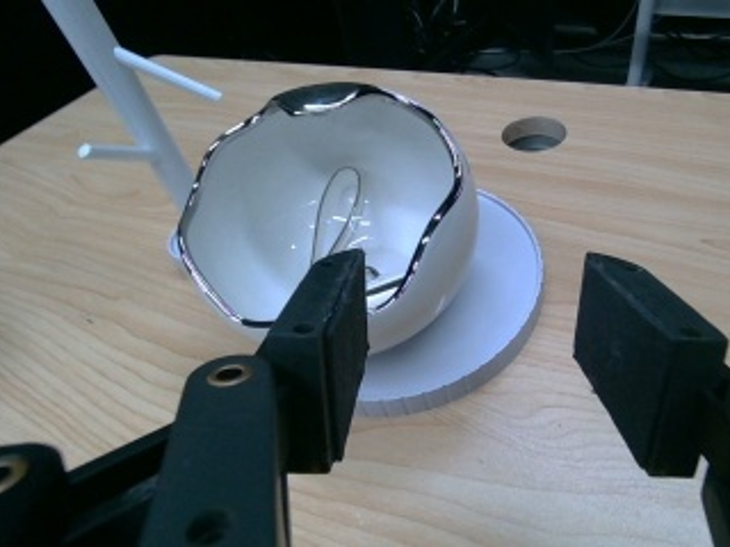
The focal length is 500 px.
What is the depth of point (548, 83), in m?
0.439
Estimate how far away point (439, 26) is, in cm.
184.2
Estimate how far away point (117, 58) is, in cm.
25.2
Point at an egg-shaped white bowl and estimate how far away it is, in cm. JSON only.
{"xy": [334, 176], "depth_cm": 28.1}
